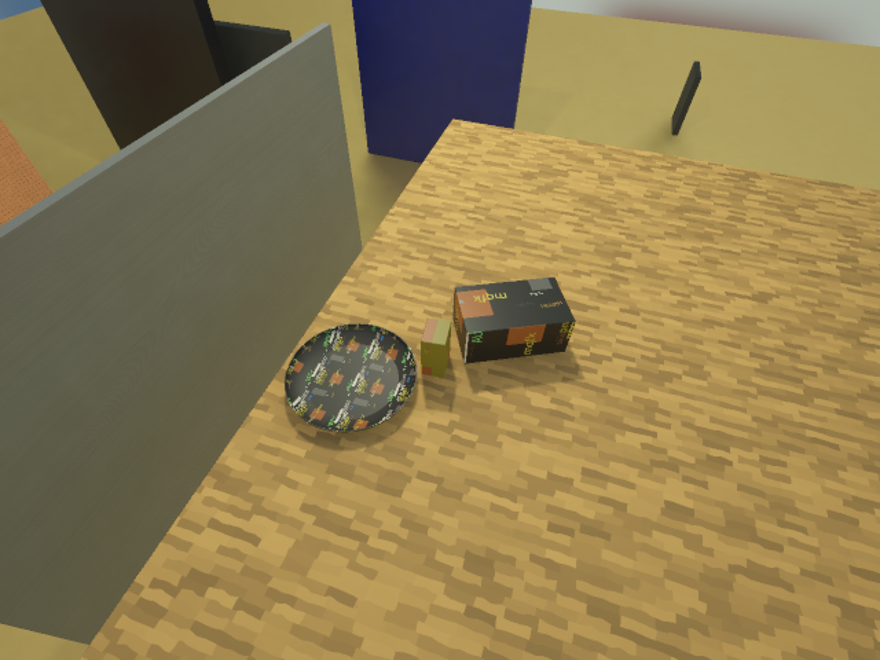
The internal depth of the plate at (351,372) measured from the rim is 1.6 cm.
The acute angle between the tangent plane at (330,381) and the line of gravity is 90 degrees.
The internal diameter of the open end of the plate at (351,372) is 17.1 cm.
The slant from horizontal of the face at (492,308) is 0 degrees.
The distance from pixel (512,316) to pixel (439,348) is 11.1 cm.
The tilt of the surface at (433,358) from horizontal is 90 degrees.
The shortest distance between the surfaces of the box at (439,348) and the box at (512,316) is 1.7 cm.
